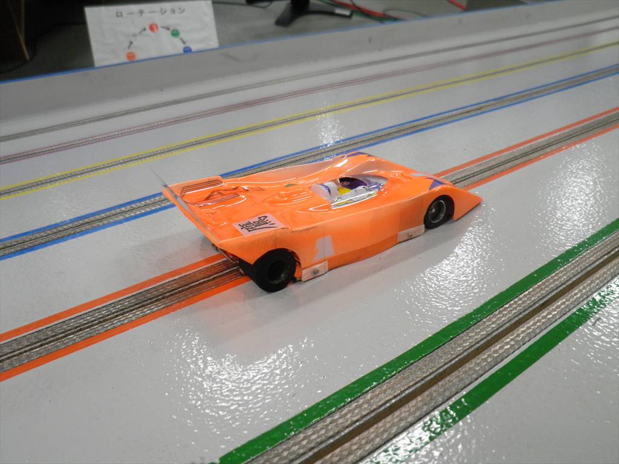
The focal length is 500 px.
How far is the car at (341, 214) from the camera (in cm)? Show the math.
Edge pixels: (210, 242), (478, 196)
Real span ≈ 15.7 cm
Apparent span = √((478 − 210)² + (242 − 196)²) = 272 px
Depth = focal length × real span / apparent span = 500 × 15.7 / 272 = 28.9 cm
